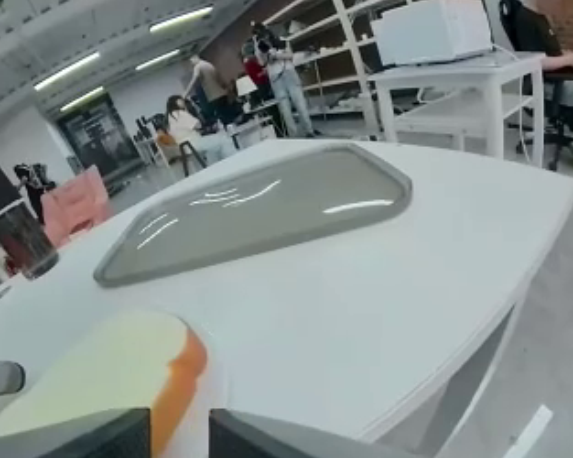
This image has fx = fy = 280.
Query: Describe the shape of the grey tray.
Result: It is a flat rectangle with rounded corners and a raised rim.
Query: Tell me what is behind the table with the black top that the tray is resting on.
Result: The table the tray rests on has a white top, not a black one, and behind it are people, shelves and other furniture.
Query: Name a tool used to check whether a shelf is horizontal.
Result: A spirit level is used to check whether a shelf is horizontal.
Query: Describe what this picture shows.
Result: A gripper is close to a slice-of-bread-shaped item on a white table that also holds a tray, with several people, shelves and furniture in the room behind.
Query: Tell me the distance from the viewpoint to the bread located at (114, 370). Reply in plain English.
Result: It's 11.7 cm away.
